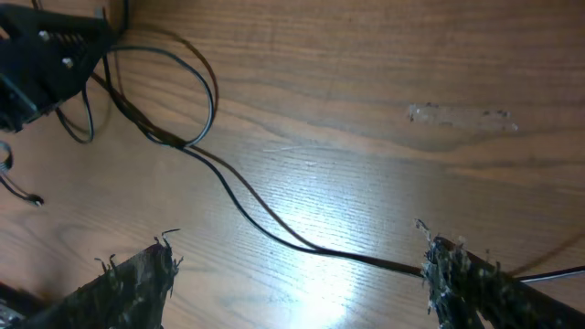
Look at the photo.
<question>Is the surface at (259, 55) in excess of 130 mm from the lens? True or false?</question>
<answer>true</answer>
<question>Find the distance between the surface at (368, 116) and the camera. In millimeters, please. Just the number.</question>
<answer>261</answer>
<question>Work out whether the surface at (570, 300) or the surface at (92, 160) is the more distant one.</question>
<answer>surface at (92, 160)</answer>
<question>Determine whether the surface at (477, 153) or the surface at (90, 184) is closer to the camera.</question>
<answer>surface at (477, 153)</answer>
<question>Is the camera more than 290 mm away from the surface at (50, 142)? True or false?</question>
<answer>true</answer>
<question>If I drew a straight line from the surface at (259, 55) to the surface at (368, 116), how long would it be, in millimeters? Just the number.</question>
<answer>118</answer>
